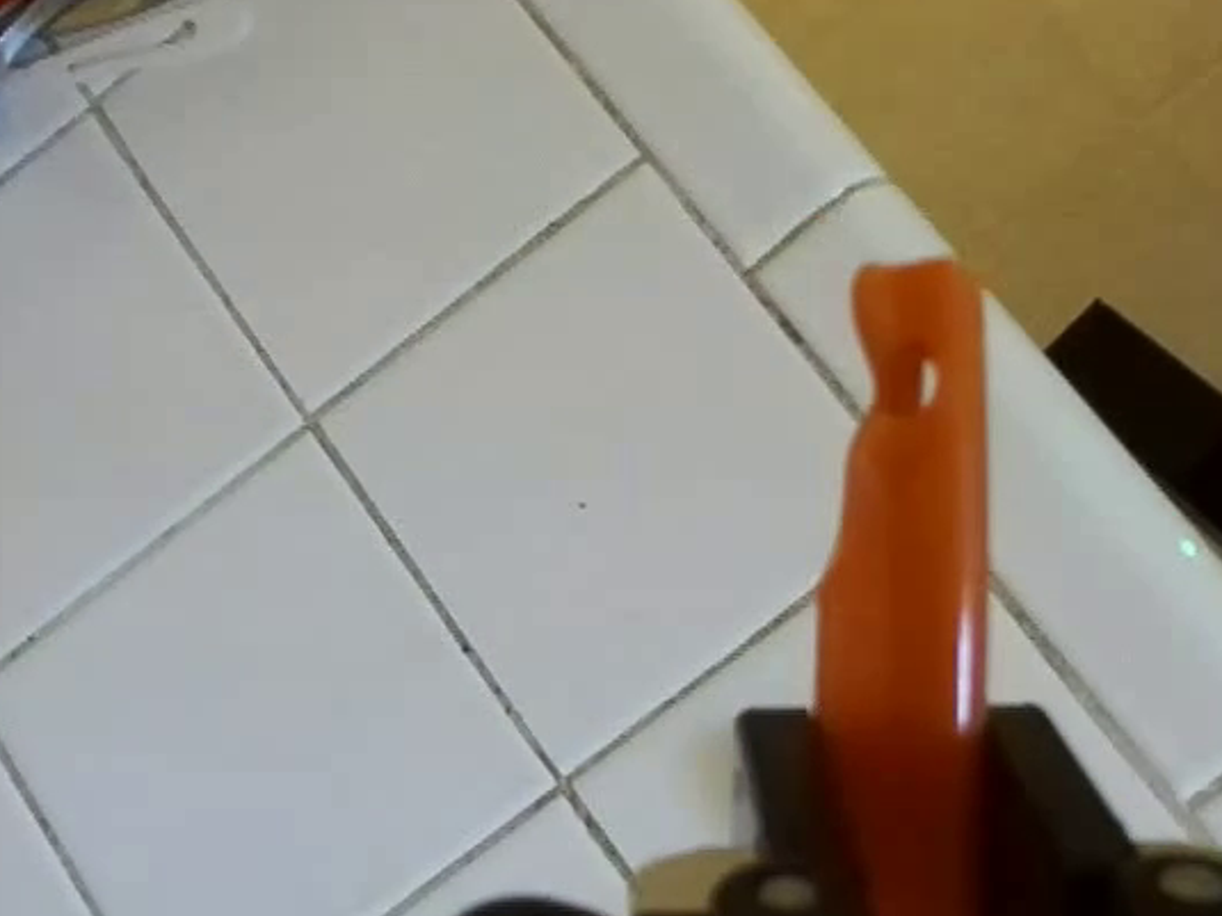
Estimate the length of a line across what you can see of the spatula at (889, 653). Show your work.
True size ≈ 1.6 cm
Opposite edges: (816, 653), (985, 654)
Size in the image = √((985 - 816)² + (654 - 653)²) = 169 px
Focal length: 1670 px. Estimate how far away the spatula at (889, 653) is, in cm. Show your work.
Depth = focal length · true size / size in the image = 1670 · 1.6 / 169 = 15.8 cm
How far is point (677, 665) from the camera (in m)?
0.39
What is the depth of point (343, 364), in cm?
42.1
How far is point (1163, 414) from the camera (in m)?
1.21
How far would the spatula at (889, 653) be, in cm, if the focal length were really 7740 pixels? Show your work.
Depth = focal length · true size / size in the image = 7740 · 1.6 / 169 = 73.3 cm
